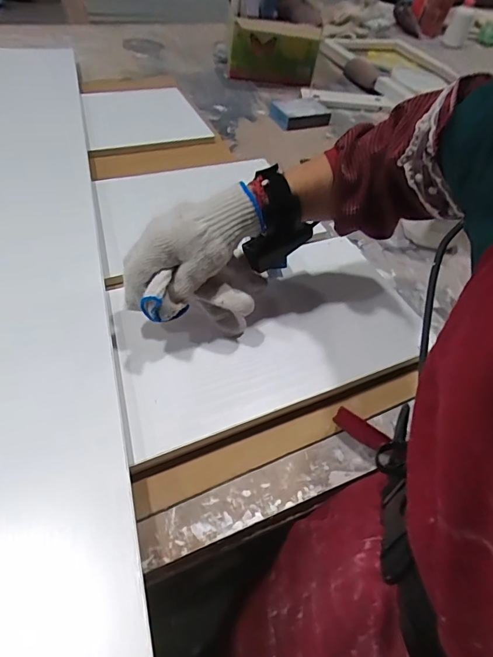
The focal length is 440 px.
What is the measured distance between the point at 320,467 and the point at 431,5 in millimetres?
1454

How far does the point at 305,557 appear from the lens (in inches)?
13.81

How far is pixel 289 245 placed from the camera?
44.7 cm

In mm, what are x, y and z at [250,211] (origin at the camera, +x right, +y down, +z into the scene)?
(4, -101, 377)

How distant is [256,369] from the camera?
44.1 centimetres

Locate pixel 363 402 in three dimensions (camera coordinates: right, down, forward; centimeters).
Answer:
(11.9, 7.6, 44.6)

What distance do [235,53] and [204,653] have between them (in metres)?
1.285

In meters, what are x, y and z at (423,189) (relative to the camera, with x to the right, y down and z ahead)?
(0.146, -0.115, 0.360)

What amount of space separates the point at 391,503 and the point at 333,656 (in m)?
0.101

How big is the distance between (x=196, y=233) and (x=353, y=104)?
71.1cm

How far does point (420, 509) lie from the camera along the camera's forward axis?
0.242 meters

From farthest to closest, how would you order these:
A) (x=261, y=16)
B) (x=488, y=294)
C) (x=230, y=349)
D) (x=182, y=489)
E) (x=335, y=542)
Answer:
(x=261, y=16) > (x=230, y=349) > (x=182, y=489) > (x=335, y=542) > (x=488, y=294)

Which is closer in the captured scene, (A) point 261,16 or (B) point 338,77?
(A) point 261,16

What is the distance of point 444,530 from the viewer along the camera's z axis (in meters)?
0.188

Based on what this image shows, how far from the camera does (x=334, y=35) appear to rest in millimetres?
1149

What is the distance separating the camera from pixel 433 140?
0.334 meters

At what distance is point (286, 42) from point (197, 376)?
0.825 m

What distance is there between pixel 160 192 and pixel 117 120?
32.0 centimetres

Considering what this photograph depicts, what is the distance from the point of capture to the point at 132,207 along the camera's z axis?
0.691 m

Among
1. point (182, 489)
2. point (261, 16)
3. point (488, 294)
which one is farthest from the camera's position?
point (261, 16)

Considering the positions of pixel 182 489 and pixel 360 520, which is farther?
pixel 182 489

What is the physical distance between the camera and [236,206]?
1.230 feet

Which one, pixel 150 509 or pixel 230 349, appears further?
pixel 230 349
